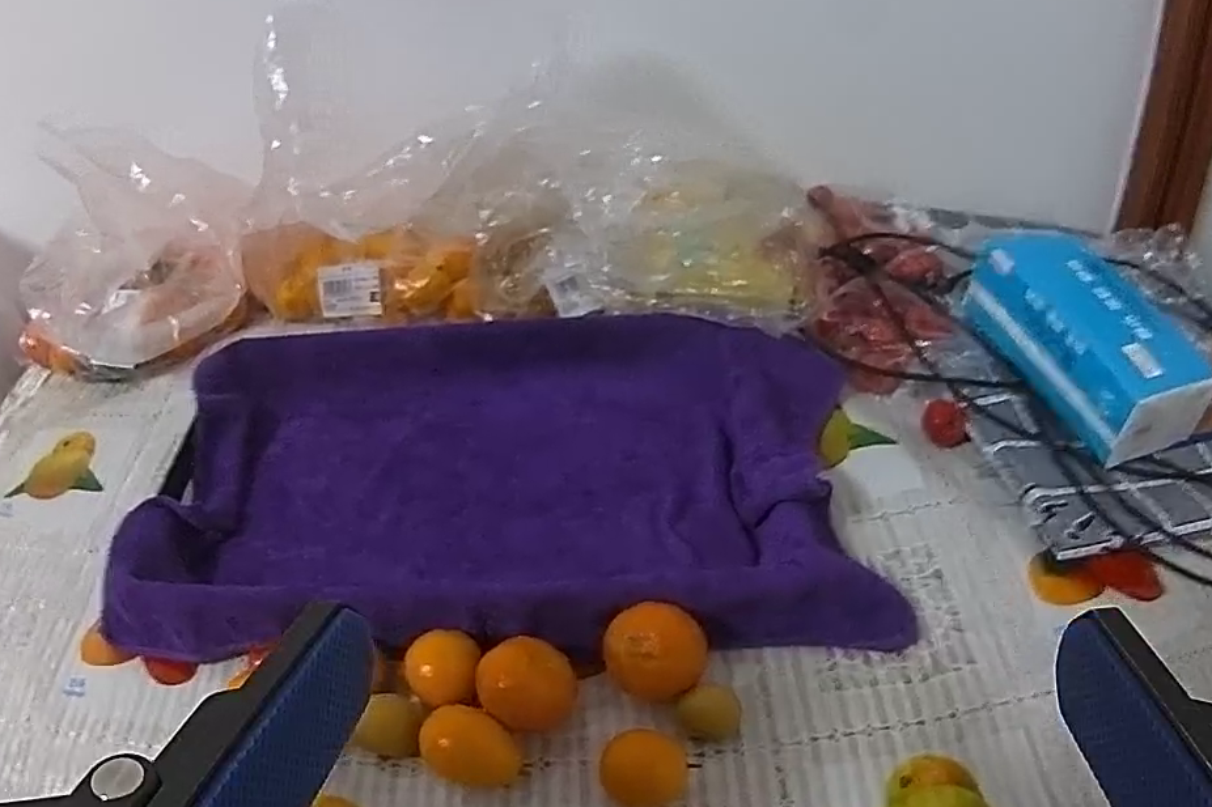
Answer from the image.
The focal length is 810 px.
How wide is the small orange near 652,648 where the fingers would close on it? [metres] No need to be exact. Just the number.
0.04
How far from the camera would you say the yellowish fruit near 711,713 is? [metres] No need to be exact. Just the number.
0.30
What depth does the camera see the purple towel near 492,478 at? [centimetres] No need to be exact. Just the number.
42
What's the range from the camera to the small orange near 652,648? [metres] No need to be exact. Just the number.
0.31
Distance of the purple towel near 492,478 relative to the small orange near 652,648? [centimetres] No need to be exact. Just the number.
16
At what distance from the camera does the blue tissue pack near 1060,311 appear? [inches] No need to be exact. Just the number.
17
